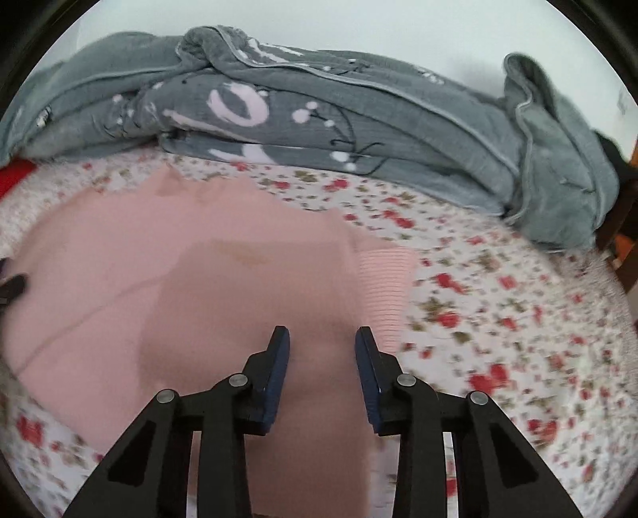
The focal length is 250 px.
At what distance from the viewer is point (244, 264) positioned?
158 millimetres

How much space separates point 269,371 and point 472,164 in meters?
0.368

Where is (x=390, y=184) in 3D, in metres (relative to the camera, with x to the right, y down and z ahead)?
(0.091, -0.119, 0.315)

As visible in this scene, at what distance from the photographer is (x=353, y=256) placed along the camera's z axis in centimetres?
16.0

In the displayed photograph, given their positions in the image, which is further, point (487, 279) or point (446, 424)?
point (487, 279)

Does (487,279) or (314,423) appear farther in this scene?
(487,279)

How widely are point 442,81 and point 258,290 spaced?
0.634m

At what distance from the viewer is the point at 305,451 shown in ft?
0.298

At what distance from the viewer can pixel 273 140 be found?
11.83 inches

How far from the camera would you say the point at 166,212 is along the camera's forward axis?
0.196 m

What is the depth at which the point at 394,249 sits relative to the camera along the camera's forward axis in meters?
0.162

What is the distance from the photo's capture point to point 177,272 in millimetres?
146

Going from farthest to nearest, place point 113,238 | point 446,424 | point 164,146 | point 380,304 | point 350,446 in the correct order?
1. point 164,146
2. point 113,238
3. point 380,304
4. point 350,446
5. point 446,424

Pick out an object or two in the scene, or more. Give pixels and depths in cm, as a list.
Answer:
- ribbed cuff [385, 287]: 14.2 cm
- floral bedsheet [499, 303]: 19.9 cm
- heaped grey blanket [359, 128]: 28.7 cm

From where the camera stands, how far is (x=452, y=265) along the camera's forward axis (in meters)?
0.226

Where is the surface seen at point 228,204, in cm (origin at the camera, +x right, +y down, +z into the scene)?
(-9.2, -6.4, 21.8)

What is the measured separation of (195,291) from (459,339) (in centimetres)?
18.6

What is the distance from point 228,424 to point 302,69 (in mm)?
393
